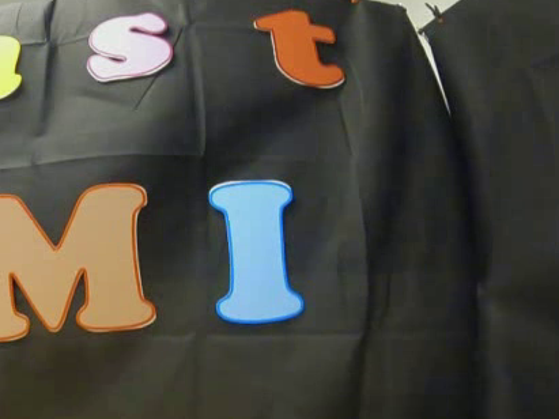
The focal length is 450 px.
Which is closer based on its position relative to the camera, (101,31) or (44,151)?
(44,151)

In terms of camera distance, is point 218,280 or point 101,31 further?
point 101,31

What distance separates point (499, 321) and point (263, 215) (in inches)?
23.06

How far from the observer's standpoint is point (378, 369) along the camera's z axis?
0.847 metres

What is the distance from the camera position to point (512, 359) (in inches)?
33.60

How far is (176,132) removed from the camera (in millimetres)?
925

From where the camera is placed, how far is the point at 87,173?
85.0 cm

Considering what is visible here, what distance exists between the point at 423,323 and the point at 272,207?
16.16 inches

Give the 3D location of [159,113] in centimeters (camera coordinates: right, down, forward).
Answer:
(-23.4, -24.4, 93.7)

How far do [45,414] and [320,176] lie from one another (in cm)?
78.4

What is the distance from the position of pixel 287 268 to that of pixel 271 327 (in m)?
0.132

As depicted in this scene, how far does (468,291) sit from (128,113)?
847 millimetres

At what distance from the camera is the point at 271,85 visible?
1.030 m

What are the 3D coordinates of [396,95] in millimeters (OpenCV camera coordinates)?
(311, -344, 1092)

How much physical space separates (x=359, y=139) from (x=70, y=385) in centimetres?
85.8

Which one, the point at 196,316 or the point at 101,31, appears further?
the point at 101,31

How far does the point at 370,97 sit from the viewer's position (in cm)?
106.2

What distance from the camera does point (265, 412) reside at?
769 mm

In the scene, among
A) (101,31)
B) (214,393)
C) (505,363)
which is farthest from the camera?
(101,31)

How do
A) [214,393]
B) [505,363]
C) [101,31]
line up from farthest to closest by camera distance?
[101,31], [505,363], [214,393]

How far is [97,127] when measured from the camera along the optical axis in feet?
2.940

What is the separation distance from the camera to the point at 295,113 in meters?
1.010

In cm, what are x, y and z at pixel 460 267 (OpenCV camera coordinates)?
(41.7, 10.8, 97.0)
